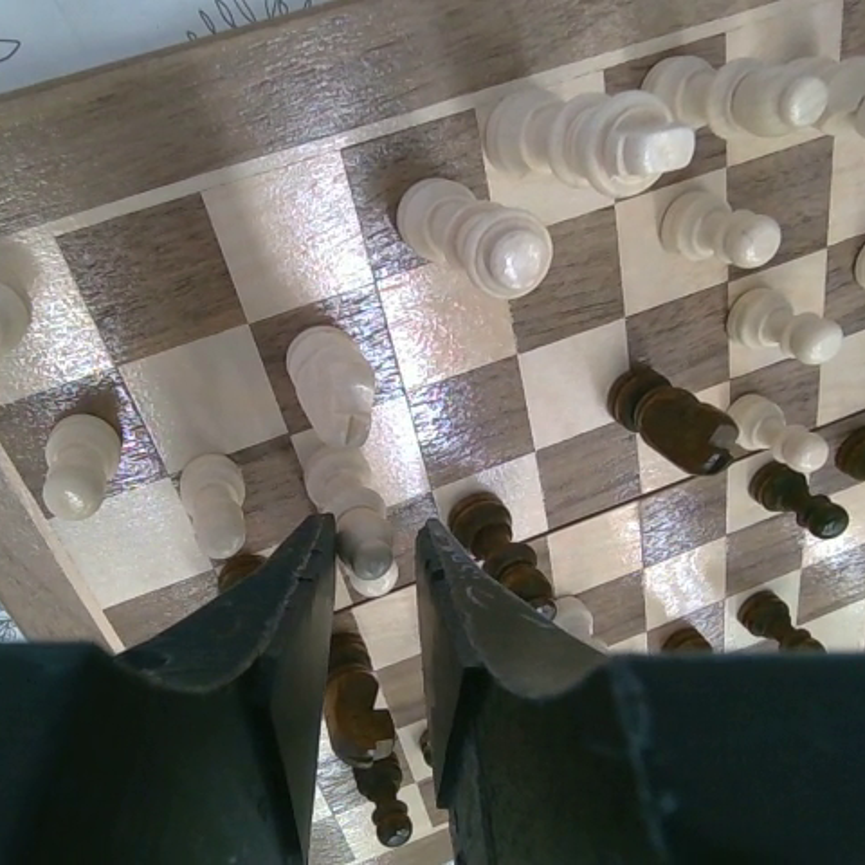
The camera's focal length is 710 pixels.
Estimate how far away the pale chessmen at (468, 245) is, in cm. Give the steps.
True span: about 1.3 cm
Opposite edges: (456, 268), (492, 205)
Span in pixels = sqrt((492 - 456)^2 + (268 - 205)^2) = 73 px
Distance = focal length * true span / span in pixels = 710 * 1.3 / 73 = 12.6 cm
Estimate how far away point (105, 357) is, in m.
0.15
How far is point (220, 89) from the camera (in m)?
0.14
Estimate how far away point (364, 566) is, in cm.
14.2
